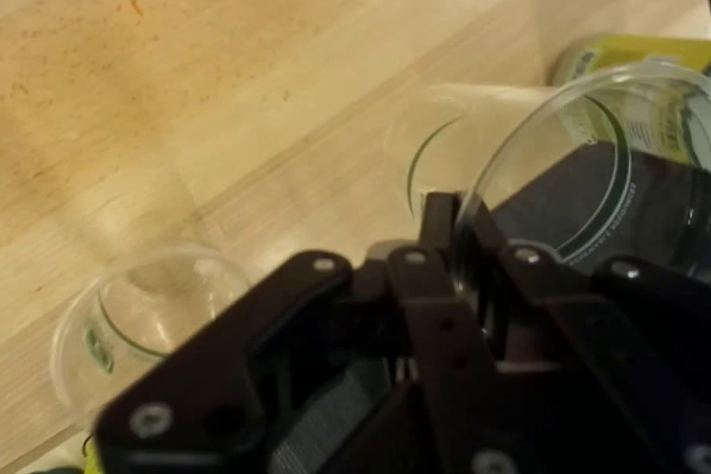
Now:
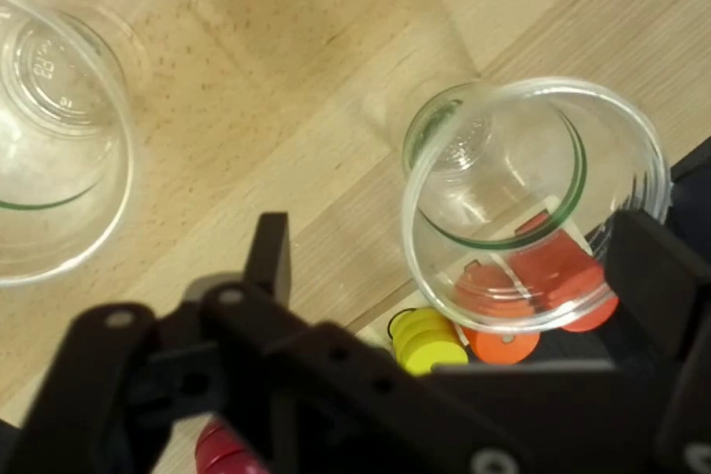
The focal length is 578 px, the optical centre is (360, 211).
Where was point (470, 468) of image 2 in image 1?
on the gripper
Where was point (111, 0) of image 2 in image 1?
out of view
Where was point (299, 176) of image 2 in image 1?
out of view
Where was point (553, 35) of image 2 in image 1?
[257, 192]
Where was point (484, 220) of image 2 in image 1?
hidden
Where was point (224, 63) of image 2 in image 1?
out of view
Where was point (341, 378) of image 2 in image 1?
on the gripper
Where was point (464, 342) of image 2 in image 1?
hidden
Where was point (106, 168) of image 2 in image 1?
out of view
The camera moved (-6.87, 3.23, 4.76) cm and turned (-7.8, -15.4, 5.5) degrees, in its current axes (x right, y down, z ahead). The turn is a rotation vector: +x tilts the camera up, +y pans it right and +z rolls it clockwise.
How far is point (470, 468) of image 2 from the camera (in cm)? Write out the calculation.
Same point in image 1: it moves with the camera, so can't triangulate
Depth ≈ 6.7 cm
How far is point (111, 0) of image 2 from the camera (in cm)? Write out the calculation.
Same point in image 1: out of view, so can't triangulate
Depth ≈ 25.2 cm
